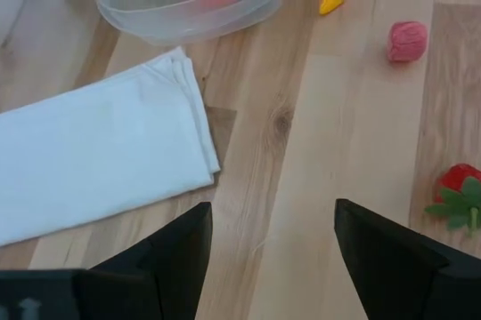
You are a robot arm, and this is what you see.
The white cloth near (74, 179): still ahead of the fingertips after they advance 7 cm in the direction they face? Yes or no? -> Yes
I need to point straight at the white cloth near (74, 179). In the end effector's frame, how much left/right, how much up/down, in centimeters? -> It's 15.2 cm to the left and 3.8 cm down.
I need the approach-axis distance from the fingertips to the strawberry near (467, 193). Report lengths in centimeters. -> Estimated 5.1 cm.
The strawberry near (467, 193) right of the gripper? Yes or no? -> Yes
